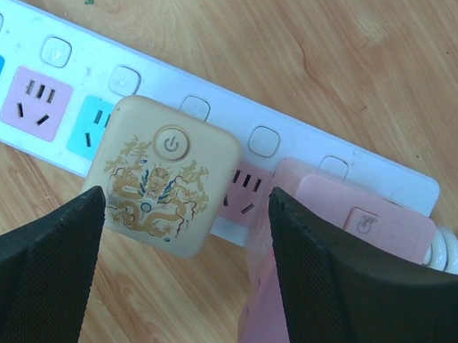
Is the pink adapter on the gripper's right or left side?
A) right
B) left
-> A)
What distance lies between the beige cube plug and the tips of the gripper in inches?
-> 0.7 inches.
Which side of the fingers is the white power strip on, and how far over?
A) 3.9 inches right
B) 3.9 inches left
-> B)
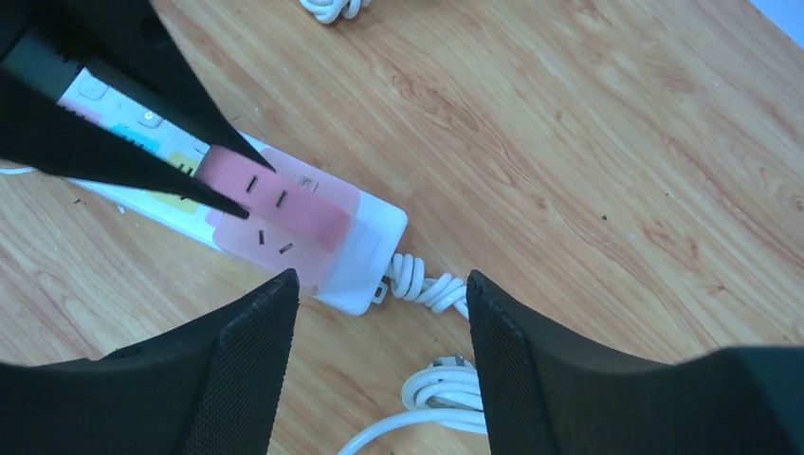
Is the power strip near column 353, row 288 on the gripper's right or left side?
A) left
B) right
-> A)
